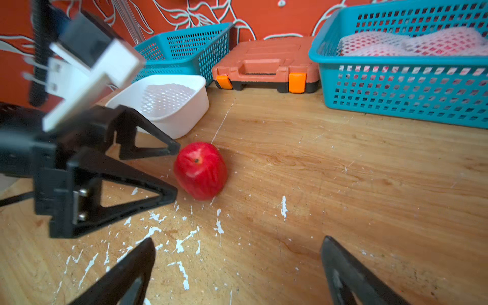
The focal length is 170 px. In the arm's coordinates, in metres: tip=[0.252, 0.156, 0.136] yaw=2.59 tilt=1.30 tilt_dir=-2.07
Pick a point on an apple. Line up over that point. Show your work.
Apple: pixel (199, 167)
Going straight down, the gripper lands at: (261, 293)
Gap right in the picture ~ -0.062 m
Gap up in the picture ~ 0.107 m
Picture right, in the arm's axes = (cos(yaw), sin(yaw)) = (cos(2.59), sin(2.59)) = (-0.852, 0.524)
Picture up, in the arm's axes = (-sin(yaw), cos(yaw)) = (-0.524, -0.852)
Move = gap right * picture right + gap up * picture up = -0.062 * (-0.852, 0.524) + 0.107 * (-0.524, -0.852) = (-0.003, -0.124) m
Goal = tip + move = (0.252, 0.156) + (-0.003, -0.124) = (0.249, 0.032) m
Length of the move = sqrt((-0.003)**2 + (-0.124)**2) = 0.124 m
Lined up already (within 0.02 m)? 0.124 >= 0.02, so no
